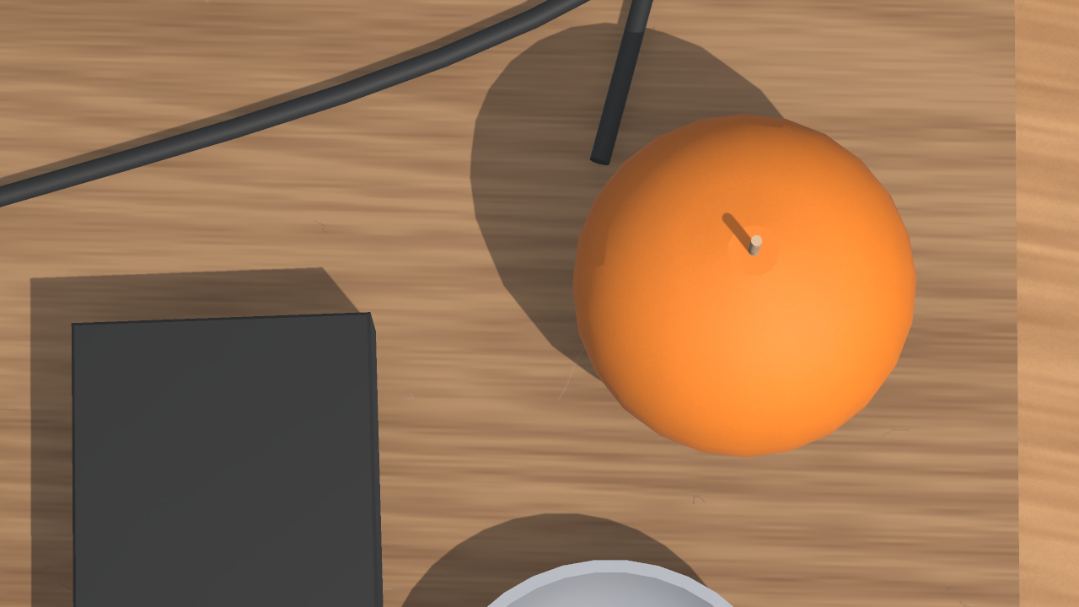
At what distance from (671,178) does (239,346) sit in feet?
0.384

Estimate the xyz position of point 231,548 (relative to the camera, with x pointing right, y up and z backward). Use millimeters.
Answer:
(-74, -59, -736)

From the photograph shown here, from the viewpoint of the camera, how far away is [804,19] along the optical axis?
2.587 feet

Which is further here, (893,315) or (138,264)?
(138,264)

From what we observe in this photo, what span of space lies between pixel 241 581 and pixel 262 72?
13.6cm

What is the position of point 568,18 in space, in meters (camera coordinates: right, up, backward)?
(0.008, 0.074, -0.789)

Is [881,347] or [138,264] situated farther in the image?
[138,264]

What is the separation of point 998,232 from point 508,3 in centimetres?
13.9

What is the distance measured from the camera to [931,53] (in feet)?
2.581

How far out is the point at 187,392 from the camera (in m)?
0.743

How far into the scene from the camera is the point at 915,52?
78.7cm

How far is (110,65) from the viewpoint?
78.7 centimetres

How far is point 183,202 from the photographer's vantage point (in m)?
0.779

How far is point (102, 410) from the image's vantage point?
0.743 m

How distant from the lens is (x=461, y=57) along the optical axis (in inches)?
30.82

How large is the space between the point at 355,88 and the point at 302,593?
13.3 centimetres

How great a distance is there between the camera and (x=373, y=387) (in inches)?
29.57

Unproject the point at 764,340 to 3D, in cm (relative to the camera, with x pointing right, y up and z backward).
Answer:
(5.2, -0.8, -69.8)

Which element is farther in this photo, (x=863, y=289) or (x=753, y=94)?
(x=753, y=94)

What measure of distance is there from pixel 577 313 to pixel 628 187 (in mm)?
34

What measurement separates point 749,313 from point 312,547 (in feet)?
0.405
